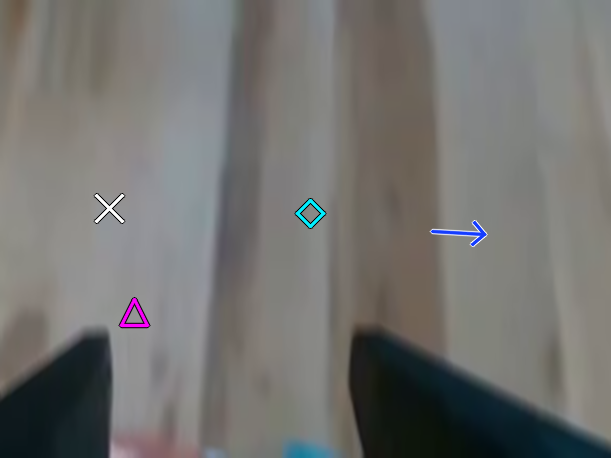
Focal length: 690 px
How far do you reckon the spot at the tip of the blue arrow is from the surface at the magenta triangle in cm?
14

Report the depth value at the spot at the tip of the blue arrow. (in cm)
28

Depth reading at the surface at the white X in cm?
25

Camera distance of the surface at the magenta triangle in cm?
24

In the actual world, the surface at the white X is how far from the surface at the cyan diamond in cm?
8

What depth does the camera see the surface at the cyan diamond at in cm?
27

